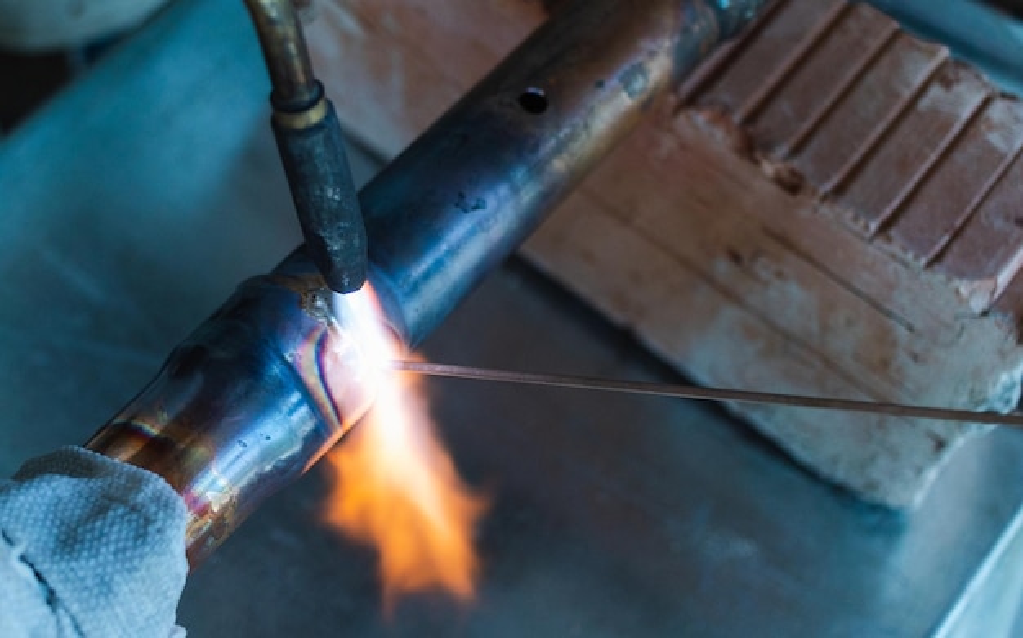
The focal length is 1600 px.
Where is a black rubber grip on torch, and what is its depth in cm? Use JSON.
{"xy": [324, 193], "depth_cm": 44.2}
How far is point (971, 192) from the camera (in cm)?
60.0
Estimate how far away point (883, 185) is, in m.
0.60
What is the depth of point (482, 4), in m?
0.66
